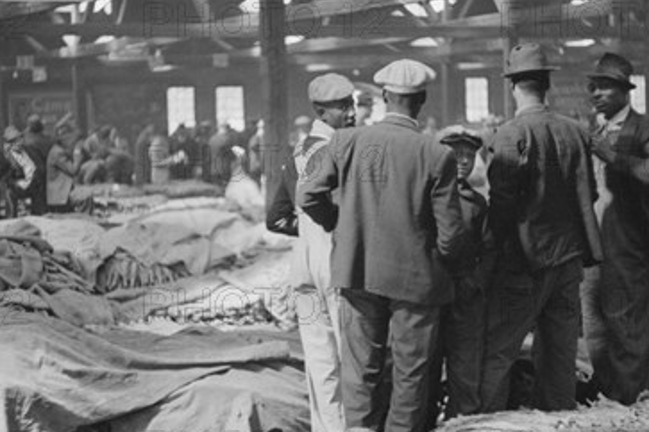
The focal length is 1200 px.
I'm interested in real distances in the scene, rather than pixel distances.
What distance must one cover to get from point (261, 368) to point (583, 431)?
183cm

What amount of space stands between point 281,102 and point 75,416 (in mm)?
6408

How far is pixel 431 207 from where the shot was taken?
528 centimetres

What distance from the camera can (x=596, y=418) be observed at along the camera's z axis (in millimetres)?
5192

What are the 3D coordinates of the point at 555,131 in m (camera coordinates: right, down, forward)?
(1.08, -0.40, 5.64)

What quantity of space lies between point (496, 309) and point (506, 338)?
14 centimetres

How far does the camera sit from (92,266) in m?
8.66

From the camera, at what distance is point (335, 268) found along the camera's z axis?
5.31 meters

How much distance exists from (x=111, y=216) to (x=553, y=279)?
845 cm

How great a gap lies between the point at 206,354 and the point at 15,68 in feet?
63.3

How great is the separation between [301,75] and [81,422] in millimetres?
22910

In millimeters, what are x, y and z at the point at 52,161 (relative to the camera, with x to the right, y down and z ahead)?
(-3101, -622, 13709)

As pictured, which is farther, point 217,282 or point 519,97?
point 217,282

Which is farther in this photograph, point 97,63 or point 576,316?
point 97,63

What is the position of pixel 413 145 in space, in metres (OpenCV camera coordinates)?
(0.39, -0.31, 5.27)

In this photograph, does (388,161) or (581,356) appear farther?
(581,356)

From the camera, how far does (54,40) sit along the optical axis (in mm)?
25397

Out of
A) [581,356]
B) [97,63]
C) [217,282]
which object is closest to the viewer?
[581,356]

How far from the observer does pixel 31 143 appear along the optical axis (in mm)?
13512

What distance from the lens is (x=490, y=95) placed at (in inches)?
1183

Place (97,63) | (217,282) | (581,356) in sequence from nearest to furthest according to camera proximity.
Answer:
(581,356) → (217,282) → (97,63)

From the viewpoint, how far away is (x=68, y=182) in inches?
550

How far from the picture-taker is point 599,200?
19.7 feet
